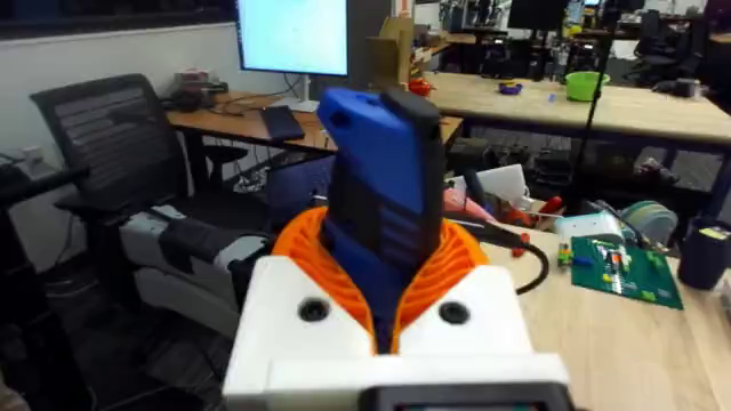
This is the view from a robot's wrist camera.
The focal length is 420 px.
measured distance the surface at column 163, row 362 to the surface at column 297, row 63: 1.41 m
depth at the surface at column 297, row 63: 1.96 m
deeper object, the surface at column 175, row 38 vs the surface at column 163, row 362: the surface at column 175, row 38
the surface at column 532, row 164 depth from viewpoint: 2.77 m
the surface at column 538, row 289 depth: 0.68 m
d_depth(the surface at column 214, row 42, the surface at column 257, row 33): 0.64 m
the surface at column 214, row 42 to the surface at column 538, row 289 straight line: 2.57 m
